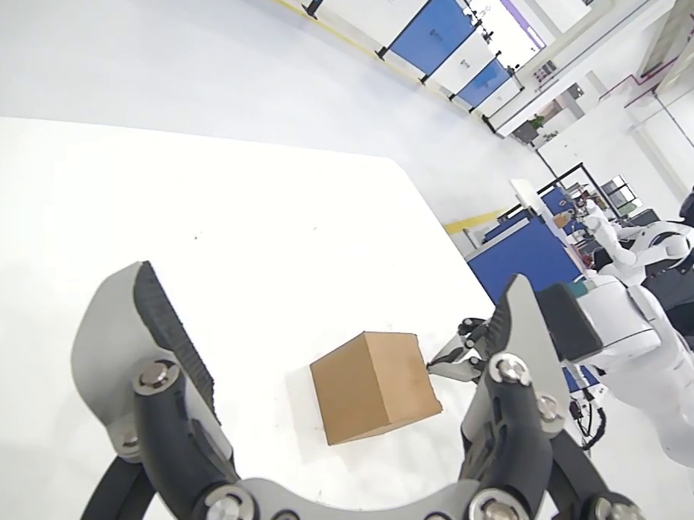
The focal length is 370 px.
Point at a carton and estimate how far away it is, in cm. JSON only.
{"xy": [373, 385], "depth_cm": 31.4}
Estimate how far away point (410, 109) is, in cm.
399.7
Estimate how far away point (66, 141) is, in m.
0.303
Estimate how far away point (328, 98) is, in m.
2.608
